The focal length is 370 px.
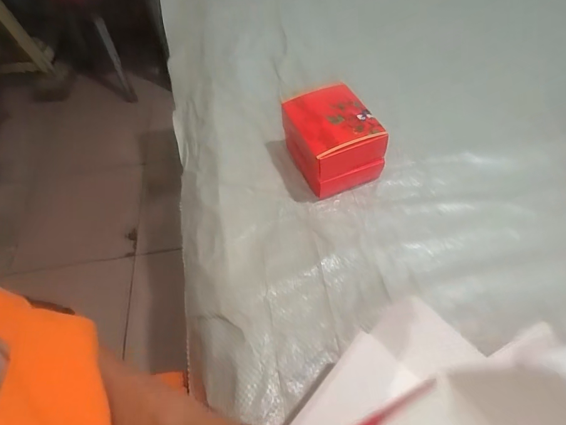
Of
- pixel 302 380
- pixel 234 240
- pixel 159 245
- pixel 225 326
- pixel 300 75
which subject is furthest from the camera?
pixel 159 245

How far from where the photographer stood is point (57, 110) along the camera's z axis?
1733 mm

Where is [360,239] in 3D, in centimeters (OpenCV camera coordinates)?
(8.8, 3.1, 41.7)

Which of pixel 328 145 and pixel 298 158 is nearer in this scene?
pixel 328 145

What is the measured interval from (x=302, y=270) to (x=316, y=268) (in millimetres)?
15

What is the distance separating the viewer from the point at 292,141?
1.514ft

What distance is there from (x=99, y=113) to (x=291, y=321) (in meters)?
1.672

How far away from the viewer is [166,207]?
128.4 centimetres

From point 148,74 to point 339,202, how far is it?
5.278ft

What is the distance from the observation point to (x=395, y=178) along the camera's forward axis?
46.6 centimetres

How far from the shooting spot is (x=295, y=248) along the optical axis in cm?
41.2

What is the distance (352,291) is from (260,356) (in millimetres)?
113

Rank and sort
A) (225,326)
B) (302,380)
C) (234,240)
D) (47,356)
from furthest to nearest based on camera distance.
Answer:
(234,240)
(225,326)
(302,380)
(47,356)

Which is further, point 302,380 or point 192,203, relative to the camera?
point 192,203

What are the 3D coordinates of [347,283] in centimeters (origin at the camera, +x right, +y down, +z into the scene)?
(6.7, 7.5, 38.8)

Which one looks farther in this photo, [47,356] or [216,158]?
[216,158]

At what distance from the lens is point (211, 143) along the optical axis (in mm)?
539

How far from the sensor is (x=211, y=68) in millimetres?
614

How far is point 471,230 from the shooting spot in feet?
1.365

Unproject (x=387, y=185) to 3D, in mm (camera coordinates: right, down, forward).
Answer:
(131, -33, 462)

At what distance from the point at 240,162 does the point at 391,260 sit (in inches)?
9.22

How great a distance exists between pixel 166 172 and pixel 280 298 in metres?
1.057

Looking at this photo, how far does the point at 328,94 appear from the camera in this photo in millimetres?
450
